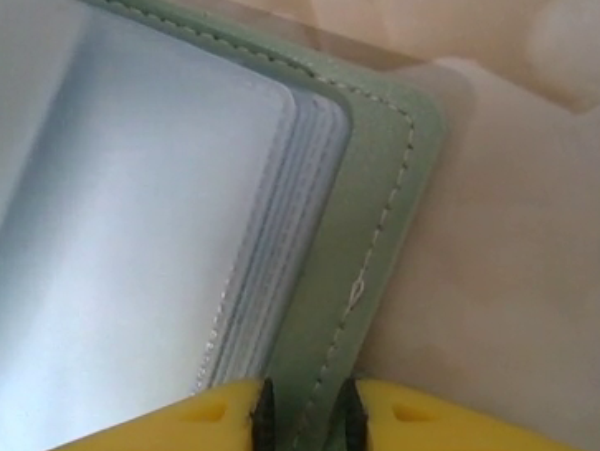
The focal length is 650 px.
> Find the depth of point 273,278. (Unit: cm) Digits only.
9.3
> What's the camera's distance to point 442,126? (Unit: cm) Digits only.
8.6
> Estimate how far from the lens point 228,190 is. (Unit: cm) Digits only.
9.2
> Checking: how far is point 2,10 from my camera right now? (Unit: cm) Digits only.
9.2
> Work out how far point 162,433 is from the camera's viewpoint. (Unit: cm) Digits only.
7.6
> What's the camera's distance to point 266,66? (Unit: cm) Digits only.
9.1
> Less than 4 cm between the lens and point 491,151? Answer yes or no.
No.
